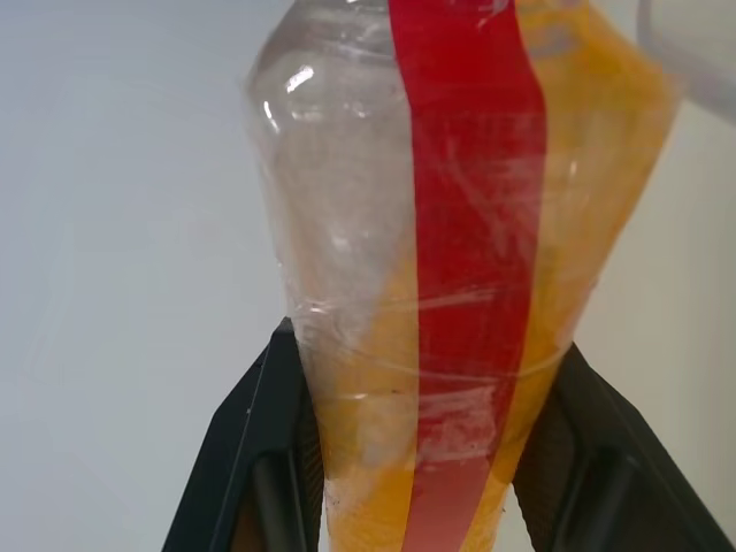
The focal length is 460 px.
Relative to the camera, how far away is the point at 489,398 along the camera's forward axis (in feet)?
0.20

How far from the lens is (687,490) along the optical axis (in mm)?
62

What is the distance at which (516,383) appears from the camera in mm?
62

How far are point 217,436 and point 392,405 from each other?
25mm

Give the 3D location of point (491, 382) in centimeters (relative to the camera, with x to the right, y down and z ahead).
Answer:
(1.6, 1.4, 6.2)

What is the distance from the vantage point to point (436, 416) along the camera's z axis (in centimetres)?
6.3

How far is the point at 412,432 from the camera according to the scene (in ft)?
0.21

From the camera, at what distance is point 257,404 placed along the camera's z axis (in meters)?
0.06

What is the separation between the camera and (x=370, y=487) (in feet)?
0.23

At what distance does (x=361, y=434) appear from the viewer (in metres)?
0.07

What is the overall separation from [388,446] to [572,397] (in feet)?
0.09

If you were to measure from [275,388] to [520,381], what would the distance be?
3.4 cm

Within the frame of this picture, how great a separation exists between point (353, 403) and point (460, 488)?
0.02 m

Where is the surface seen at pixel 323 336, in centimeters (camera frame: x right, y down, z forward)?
(-0.7, 0.8, 6.4)

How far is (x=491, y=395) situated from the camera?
6.2cm

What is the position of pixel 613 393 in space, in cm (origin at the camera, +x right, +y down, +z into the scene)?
(3.5, 1.7, 6.6)
